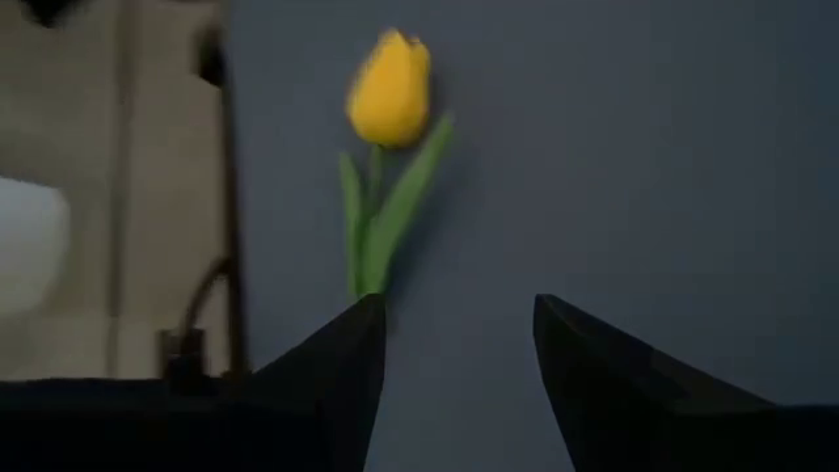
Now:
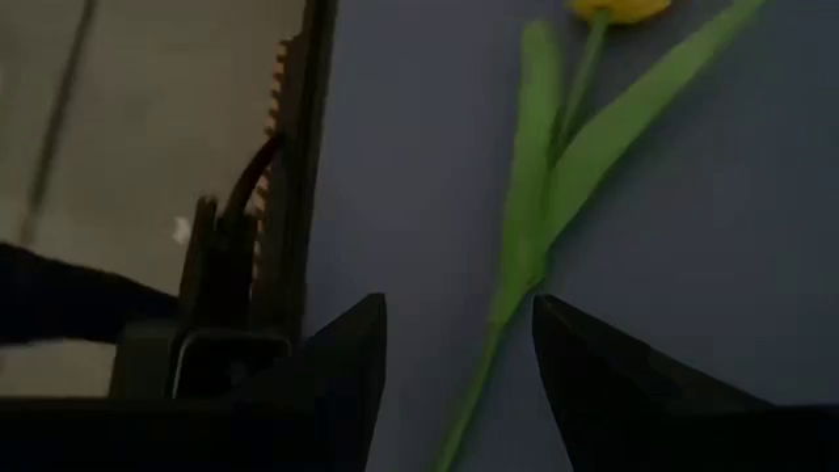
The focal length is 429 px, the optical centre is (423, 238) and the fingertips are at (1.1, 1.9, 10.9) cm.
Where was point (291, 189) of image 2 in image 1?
[231, 288]
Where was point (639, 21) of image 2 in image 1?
[407, 146]
